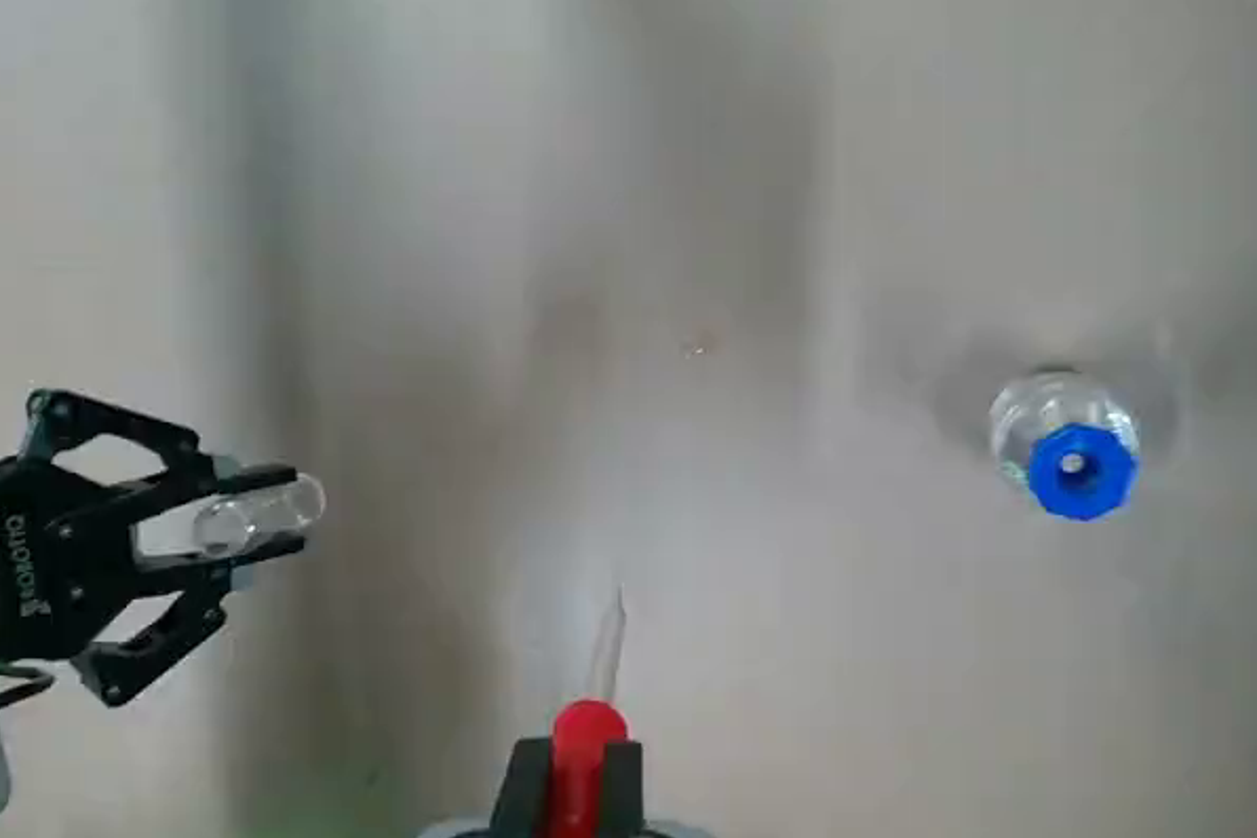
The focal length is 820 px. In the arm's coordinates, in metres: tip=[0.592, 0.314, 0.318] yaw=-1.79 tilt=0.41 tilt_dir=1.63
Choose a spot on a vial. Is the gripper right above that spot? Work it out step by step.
Vial: pixel (245, 511)
Spot straight below the gripper: (837, 474)
Offset right in the picture: about -0.240 m
Offset up in the picture: about -0.001 m
Picture right, in the arm's axes = (cos(yaw), sin(yaw)) = (cos(-1.79), sin(-1.79)) = (-0.217, -0.976)
Picture up, in the arm's axes = (-sin(yaw), cos(yaw)) = (0.976, -0.217)
Move = offset right * picture right + offset up * picture up = -0.240 * (-0.217, -0.976) + (-0.001) * (0.976, -0.217) = (0.051, 0.234) m
Goal = tip + move = (0.592, 0.314) + (0.051, 0.234) = (0.643, 0.548) m
Length of the move = sqrt(0.051^2 + 0.234^2) = 0.239 m
Lined up (within 0.02 m)? 0.239 >= 0.02, so no
